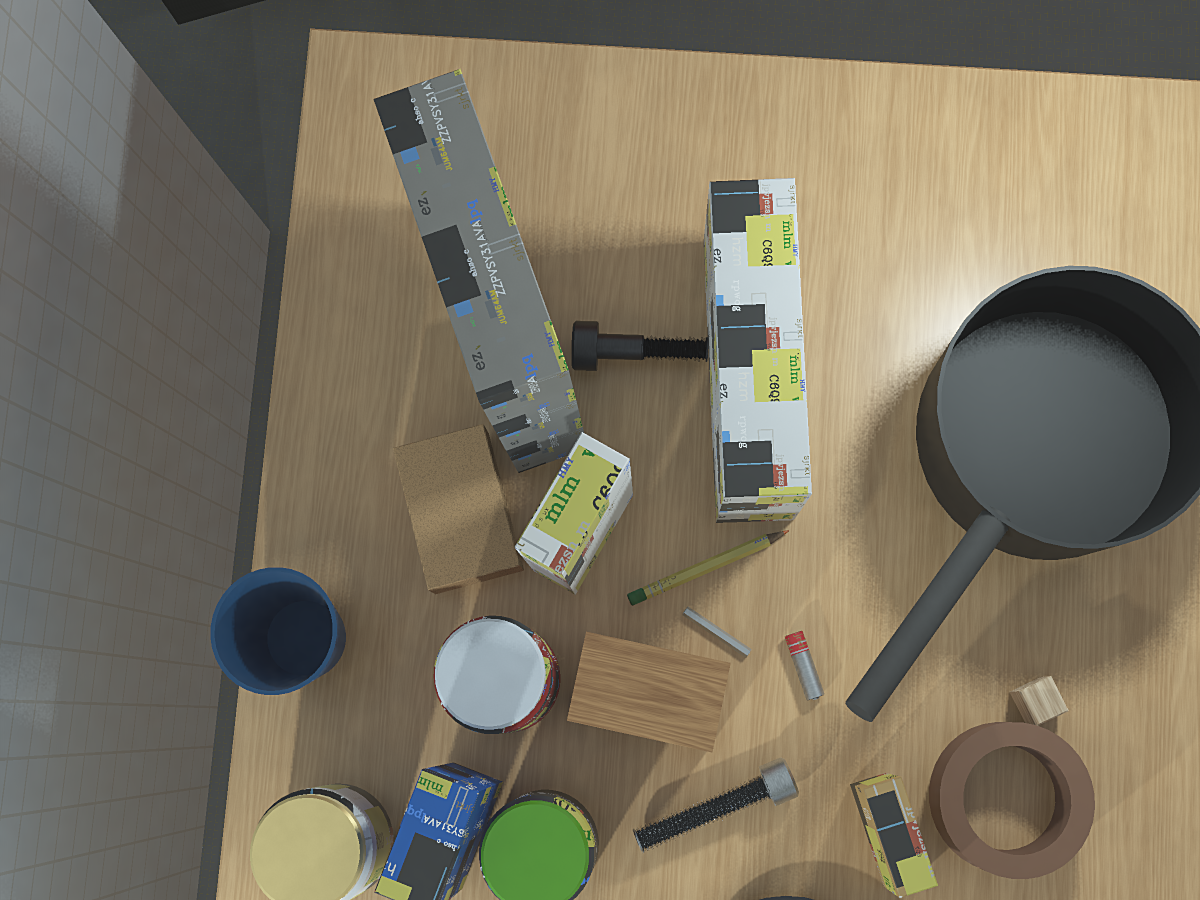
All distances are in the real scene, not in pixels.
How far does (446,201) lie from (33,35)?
0.43m

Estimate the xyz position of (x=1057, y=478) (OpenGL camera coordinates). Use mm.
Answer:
(346, -22, -1262)

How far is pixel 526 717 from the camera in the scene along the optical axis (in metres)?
1.13

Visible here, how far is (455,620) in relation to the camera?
1264 millimetres

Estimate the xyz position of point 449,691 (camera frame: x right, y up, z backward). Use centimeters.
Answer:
(-10.0, -16.1, -111.5)

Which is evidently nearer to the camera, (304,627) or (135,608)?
(304,627)

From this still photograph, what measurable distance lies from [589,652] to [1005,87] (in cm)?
56.0

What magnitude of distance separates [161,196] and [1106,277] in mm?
871

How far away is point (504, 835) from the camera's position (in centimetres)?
112.1

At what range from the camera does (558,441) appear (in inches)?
47.59

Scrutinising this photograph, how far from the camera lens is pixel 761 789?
1.22 metres

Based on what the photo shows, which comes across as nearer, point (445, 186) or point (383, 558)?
point (445, 186)

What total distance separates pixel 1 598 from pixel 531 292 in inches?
20.68

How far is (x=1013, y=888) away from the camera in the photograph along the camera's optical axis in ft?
4.00

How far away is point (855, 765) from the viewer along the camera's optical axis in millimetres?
1237

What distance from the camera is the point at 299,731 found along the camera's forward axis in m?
1.25

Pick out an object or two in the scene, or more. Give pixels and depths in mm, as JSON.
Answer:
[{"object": "block", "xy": [1039, 701], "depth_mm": 1206}]

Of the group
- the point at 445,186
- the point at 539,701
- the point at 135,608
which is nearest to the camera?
the point at 445,186
